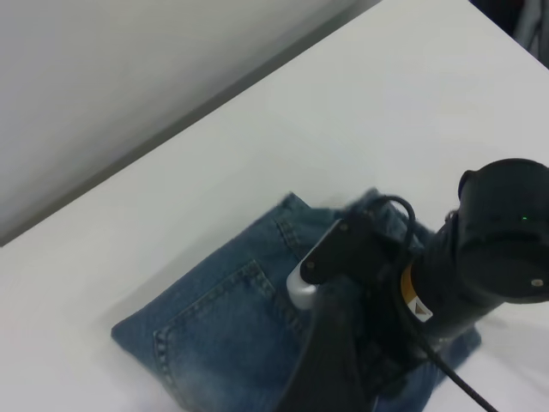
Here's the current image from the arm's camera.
What's the camera depth reading for the point at (x=452, y=163)? It's roughly 545 mm from the lens.
Can you tell how far the point at (x=465, y=141) is from the camera? That's 558 mm.
How far is it from the point at (x=412, y=50) over to the point at (x=184, y=178)? approx 300 mm
Does the point at (x=9, y=318) appear closer to the camera than the point at (x=412, y=50) in this picture? yes
Is the point at (x=262, y=172) less than 760 mm out from the lens? yes
Camera-to-point at (x=184, y=178) range? That's 536 mm.
Estimate the distance from the camera to the point at (x=348, y=115). Approximately 571 mm.
